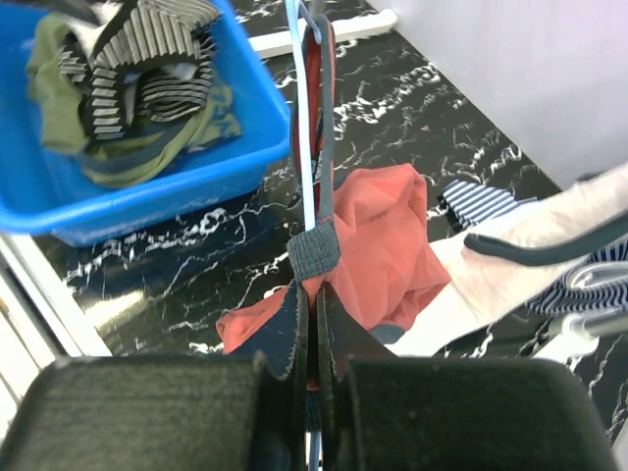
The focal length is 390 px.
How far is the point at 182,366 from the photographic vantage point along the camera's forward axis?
33 millimetres

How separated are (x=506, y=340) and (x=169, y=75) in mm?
555

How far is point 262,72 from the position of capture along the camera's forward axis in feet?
1.493

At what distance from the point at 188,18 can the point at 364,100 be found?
0.311 m

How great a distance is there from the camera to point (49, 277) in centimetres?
43.2

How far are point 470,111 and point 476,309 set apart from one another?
1.353 ft

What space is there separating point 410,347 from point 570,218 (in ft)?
0.776

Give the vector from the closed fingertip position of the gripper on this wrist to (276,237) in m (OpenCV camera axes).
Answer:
(-0.054, -0.022, 0.364)

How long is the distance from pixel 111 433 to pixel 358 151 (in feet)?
1.958

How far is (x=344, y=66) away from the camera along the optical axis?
2.197ft

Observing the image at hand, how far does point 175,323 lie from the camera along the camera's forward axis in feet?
1.452

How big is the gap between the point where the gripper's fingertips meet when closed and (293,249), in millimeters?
29

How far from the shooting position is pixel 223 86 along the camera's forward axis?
0.516 meters

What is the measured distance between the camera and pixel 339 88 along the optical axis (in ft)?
2.116

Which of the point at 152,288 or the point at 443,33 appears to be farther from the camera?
the point at 443,33

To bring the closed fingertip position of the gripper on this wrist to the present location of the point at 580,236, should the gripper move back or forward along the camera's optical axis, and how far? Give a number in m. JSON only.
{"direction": "forward", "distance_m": 0.159}

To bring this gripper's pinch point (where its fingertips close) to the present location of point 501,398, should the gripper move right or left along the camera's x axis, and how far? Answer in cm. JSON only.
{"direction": "right", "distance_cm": 1.7}

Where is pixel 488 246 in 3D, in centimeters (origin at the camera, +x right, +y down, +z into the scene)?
(17.7, 0.7, 39.8)

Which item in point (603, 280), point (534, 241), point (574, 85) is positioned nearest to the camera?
point (603, 280)

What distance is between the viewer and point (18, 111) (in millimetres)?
465

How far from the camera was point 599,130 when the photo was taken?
576 millimetres

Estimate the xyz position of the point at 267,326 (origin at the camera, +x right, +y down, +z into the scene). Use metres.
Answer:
(-0.013, 0.022, 0.097)

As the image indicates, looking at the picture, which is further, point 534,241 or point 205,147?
point 205,147

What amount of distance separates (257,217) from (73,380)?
19.36 inches

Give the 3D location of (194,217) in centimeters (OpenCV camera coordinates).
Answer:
(-16.0, -2.9, 49.8)

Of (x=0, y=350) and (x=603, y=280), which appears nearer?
(x=603, y=280)

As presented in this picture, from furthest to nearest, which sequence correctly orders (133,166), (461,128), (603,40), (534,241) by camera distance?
(461,128) → (603,40) → (133,166) → (534,241)
